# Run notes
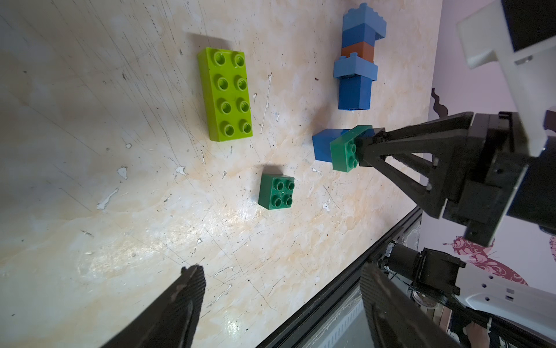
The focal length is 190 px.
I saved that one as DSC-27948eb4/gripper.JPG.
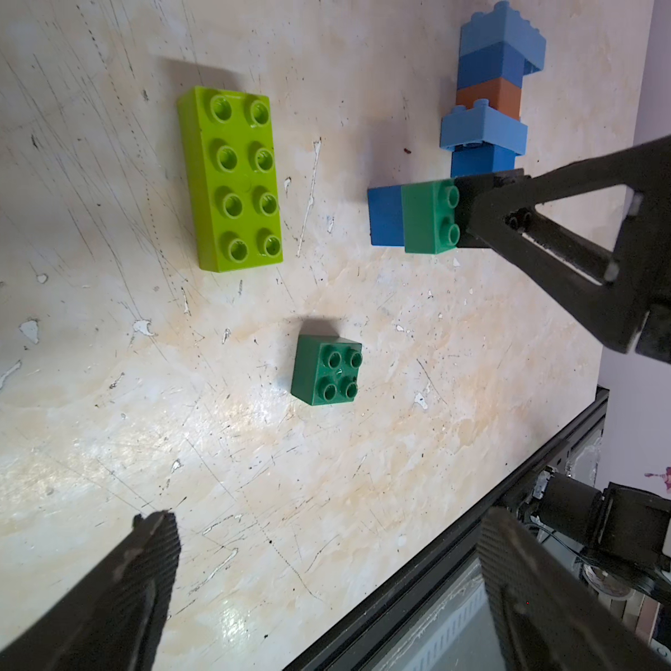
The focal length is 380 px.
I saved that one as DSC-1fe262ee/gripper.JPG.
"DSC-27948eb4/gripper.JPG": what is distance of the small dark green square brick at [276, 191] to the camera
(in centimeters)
19.8 centimeters or so.
